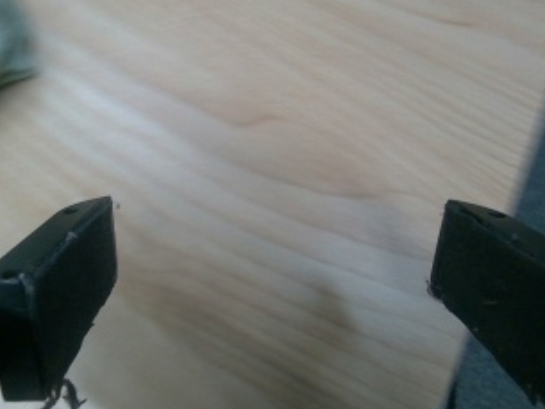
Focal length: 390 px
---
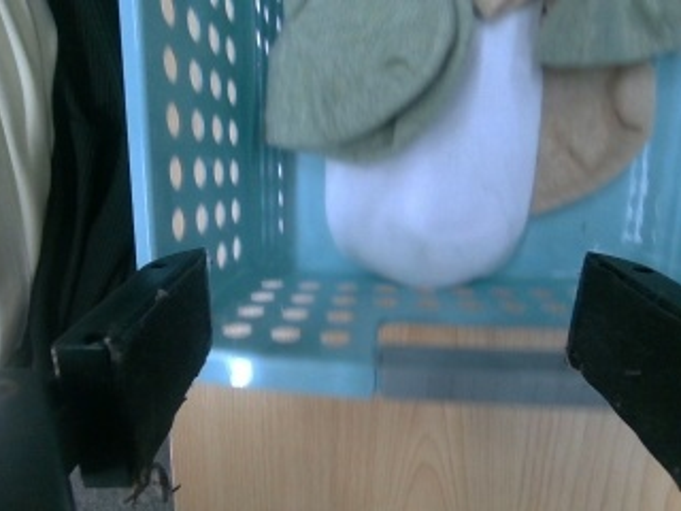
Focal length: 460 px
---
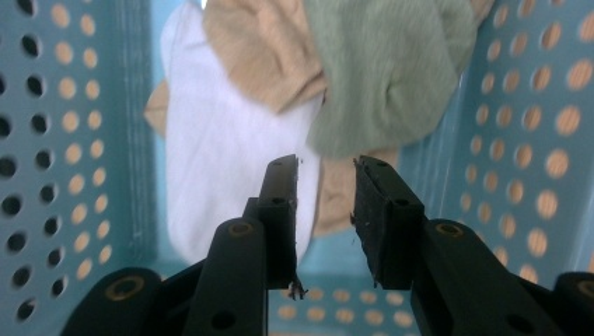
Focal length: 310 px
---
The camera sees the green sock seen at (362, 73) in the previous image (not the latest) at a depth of 15.5 centimetres.
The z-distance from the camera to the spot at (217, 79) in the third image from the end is 15.0 centimetres.
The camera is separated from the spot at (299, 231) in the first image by 13.4 centimetres.
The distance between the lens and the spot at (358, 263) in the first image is 13.4 centimetres.
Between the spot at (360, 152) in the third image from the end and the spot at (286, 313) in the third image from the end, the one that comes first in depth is the spot at (286, 313) in the third image from the end.
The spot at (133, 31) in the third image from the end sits 15.0 centimetres from the camera.
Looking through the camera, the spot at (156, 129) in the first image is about 13.7 centimetres away.
